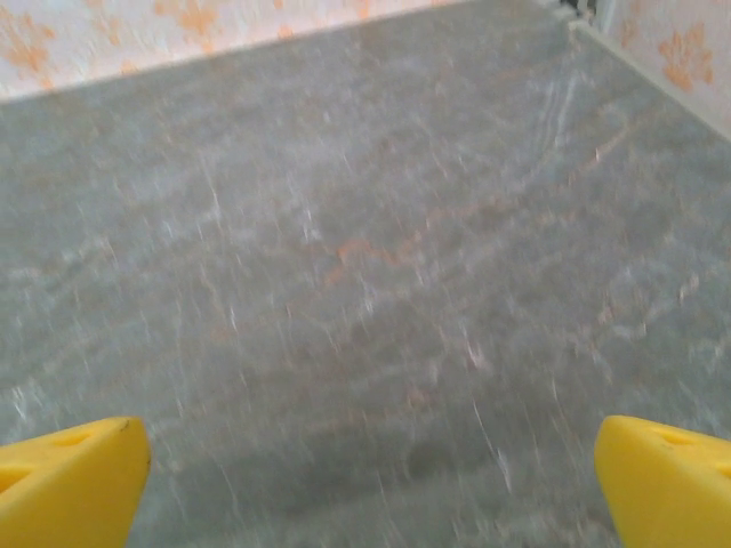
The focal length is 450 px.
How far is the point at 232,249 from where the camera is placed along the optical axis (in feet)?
0.745

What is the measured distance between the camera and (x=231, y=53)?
381 millimetres

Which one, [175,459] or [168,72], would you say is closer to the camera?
[175,459]

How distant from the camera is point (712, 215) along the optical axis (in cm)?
20.5

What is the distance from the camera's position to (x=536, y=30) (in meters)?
0.341

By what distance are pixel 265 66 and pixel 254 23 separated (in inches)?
2.49

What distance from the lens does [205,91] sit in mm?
340

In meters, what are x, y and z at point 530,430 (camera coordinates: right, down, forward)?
(0.055, 0.056, 0.154)

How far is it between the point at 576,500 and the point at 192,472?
129 mm

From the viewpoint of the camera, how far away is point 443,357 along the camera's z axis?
17.5cm

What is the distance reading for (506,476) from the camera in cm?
14.5

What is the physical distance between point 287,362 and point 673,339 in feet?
0.493

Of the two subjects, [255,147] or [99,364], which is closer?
[99,364]

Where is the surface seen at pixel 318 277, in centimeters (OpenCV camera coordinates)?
(-2.4, 0.4, 20.9)

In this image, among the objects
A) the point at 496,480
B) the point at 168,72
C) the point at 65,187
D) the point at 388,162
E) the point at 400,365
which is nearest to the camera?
the point at 496,480

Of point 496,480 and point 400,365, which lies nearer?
point 496,480

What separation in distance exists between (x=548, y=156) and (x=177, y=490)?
234mm

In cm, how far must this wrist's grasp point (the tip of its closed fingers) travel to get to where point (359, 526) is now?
6.7

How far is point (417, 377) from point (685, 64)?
34.6 cm

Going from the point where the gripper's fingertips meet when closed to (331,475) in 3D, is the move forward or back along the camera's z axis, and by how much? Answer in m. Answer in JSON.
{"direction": "forward", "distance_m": 0.059}

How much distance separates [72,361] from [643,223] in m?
0.266

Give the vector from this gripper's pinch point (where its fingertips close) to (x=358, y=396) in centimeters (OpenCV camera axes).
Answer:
(-0.5, 1.3, 7.6)

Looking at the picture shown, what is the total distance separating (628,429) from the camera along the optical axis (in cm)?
8.3

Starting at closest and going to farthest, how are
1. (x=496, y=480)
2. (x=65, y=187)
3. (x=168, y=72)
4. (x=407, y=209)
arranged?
(x=496, y=480), (x=407, y=209), (x=65, y=187), (x=168, y=72)

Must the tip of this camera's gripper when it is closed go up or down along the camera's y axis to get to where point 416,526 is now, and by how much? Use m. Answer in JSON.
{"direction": "down", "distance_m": 0.045}

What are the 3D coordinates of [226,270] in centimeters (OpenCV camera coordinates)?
(-7.0, 0.0, 21.9)

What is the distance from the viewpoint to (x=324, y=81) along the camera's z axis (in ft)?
1.078
